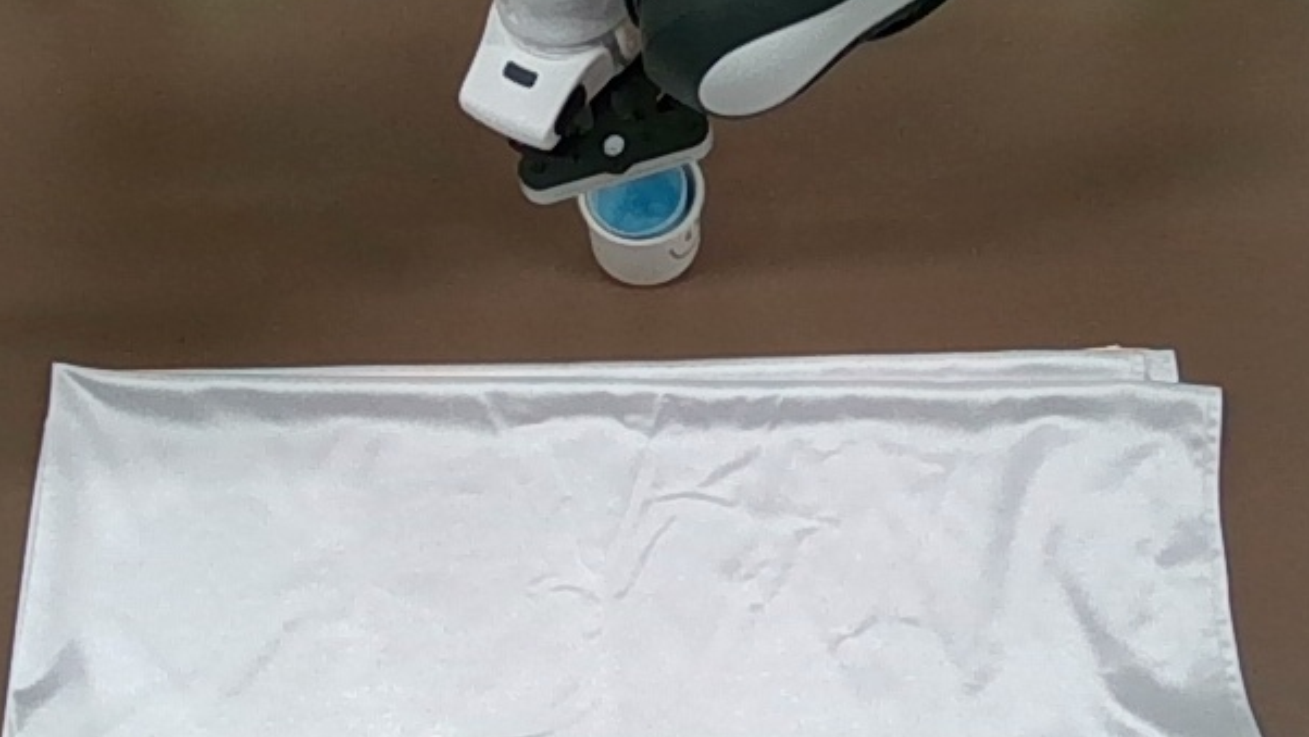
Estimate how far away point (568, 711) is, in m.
1.03
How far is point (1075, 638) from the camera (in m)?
1.04
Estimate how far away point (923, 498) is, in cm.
107.6
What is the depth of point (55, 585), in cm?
106.5
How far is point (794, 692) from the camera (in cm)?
103.6
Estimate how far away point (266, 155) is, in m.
1.20
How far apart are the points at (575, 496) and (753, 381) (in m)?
0.16
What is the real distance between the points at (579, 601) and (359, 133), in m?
0.44
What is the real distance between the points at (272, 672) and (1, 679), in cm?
19.7
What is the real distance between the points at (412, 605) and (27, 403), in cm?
35.2
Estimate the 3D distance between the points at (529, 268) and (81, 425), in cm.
36.7
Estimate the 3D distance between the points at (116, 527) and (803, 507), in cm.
52.2
